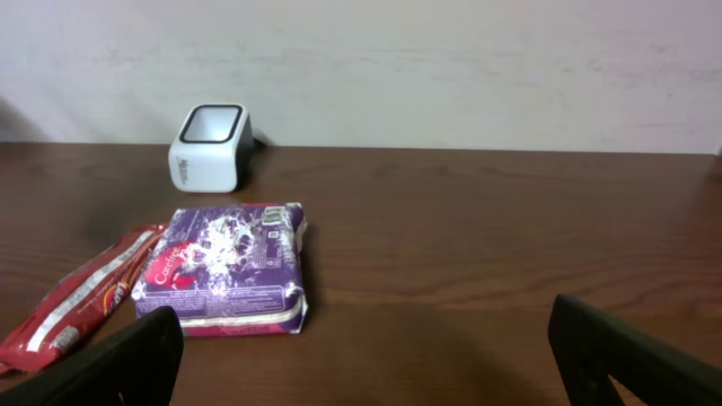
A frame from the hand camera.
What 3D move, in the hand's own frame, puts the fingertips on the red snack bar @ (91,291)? Move the gripper 0.221 m left, 0.121 m down and 0.169 m forward.
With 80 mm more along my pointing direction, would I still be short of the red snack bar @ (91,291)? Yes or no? yes
